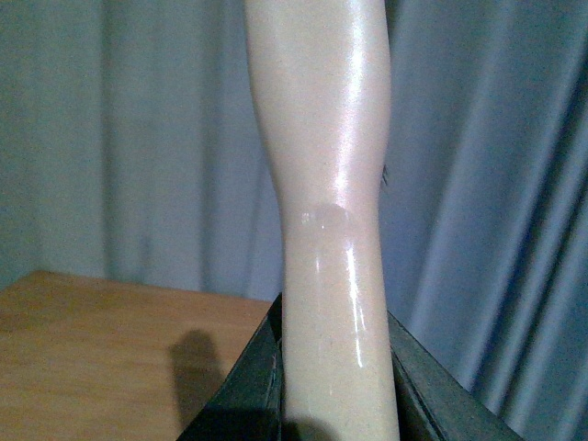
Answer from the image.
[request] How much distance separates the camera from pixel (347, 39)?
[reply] 8.8 cm.
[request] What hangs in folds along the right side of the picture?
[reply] A blue-grey curtain
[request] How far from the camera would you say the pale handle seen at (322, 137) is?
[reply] 8.4 cm.
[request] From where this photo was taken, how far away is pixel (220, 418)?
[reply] 5.9 cm.
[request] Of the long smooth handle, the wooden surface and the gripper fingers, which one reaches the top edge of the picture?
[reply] Handle
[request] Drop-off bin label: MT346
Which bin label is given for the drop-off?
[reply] MT346
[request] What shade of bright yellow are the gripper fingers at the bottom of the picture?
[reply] They're black, not yellow
